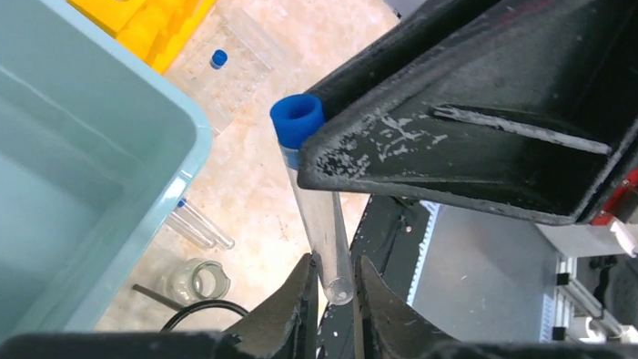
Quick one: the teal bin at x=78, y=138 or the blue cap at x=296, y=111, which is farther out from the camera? The teal bin
